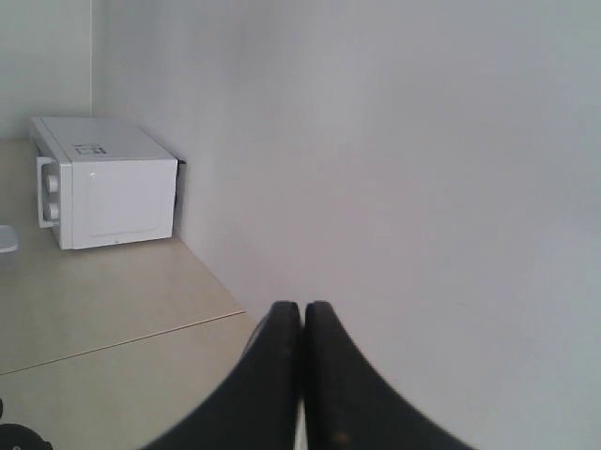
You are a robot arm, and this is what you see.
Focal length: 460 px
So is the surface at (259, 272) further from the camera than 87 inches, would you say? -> nope
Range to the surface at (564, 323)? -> The depth is 20 inches.
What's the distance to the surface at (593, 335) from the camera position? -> Approximately 19 inches.
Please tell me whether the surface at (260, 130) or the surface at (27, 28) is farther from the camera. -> The farther one is the surface at (27, 28).
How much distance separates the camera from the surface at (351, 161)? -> Its depth is about 29 inches.
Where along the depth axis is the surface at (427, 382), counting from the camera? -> 27 inches, roughly.
